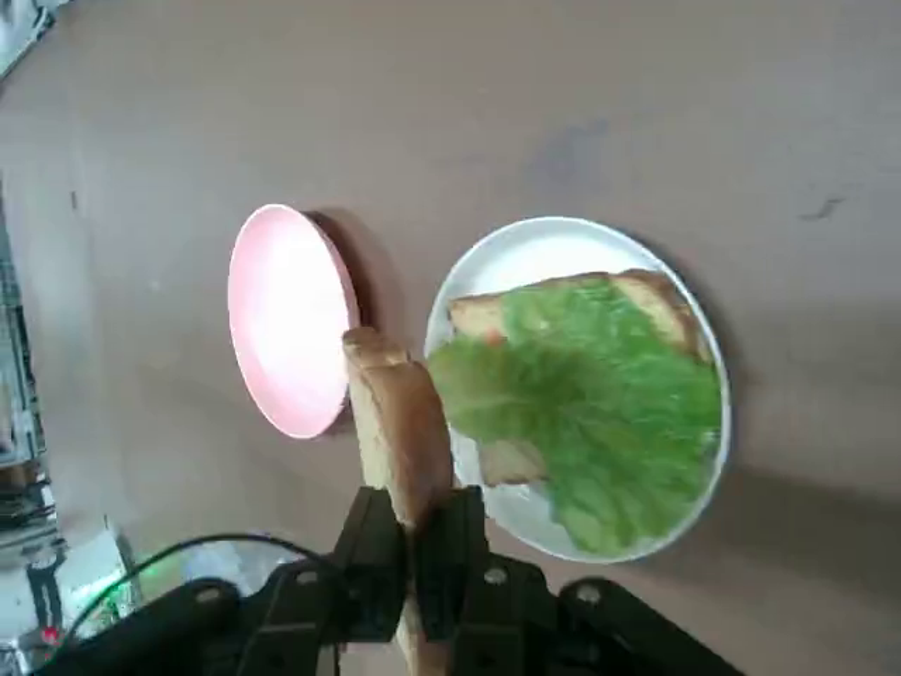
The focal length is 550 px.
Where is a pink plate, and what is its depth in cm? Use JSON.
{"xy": [292, 302], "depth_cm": 49.1}
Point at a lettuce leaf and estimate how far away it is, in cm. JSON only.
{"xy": [617, 409], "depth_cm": 24.2}
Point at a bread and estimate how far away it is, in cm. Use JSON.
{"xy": [404, 471], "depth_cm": 12.7}
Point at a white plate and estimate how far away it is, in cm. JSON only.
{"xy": [532, 249], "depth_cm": 29.9}
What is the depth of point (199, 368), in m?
0.68
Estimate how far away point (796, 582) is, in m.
0.24
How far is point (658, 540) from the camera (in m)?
0.24
